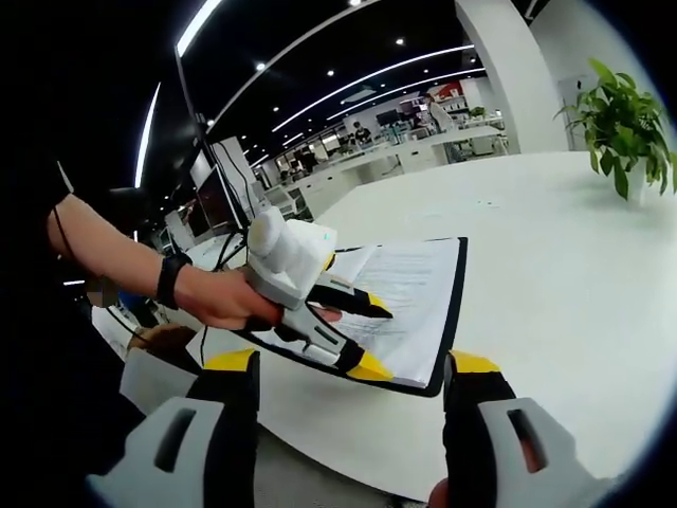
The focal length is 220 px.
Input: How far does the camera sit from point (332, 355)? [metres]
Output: 0.194 m.
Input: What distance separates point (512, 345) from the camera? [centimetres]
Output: 18.7 cm.
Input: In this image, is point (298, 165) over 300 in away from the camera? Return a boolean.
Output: False
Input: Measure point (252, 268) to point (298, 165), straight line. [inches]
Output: 208.5 in.
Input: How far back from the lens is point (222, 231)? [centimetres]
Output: 72.5 cm.
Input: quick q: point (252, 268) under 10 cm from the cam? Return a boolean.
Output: False
